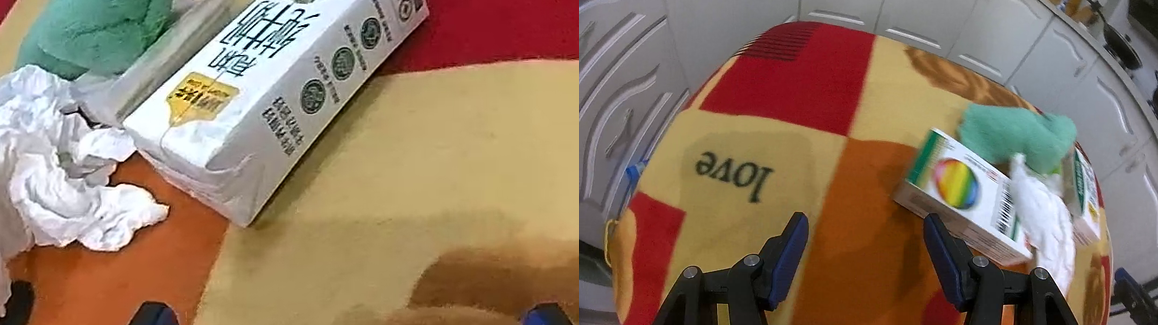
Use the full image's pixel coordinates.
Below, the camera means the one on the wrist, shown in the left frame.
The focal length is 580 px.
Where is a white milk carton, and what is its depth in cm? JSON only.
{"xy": [289, 81], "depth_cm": 18.0}
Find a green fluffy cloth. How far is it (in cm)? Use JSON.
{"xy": [108, 7], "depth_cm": 22.1}
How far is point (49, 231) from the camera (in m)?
0.199
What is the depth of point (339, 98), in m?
0.200
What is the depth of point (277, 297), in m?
0.177
